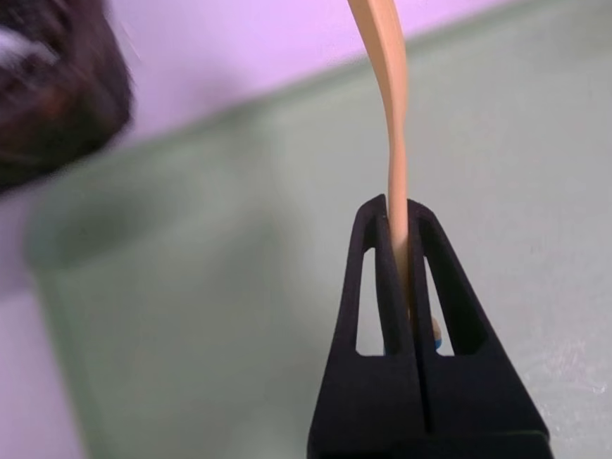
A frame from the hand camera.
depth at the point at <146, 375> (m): 0.207
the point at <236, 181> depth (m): 0.219
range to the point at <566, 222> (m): 0.200
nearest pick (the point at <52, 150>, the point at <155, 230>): point at <52, 150>
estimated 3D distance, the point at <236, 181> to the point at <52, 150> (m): 0.074
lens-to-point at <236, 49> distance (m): 0.236
